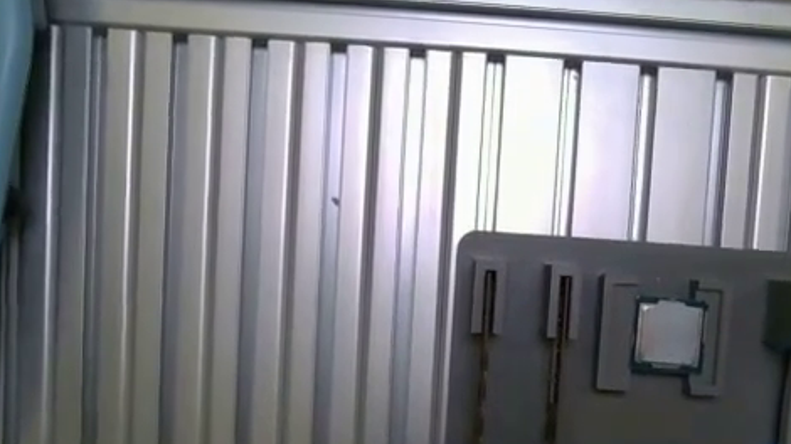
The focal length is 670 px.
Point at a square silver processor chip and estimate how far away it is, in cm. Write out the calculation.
Location: (668, 330)
Opposite edges: (665, 371), (672, 299)
Span in pixels = sqrt((672 - 665)^2 + (371 - 299)^2) = 72 px
Real span ≈ 3.6 cm
Depth = focal length * real span / span in pixels = 670 * 3.6 / 72 = 33.5 cm
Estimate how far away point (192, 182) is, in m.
0.336
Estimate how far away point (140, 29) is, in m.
0.333
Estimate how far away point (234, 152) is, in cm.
33.6
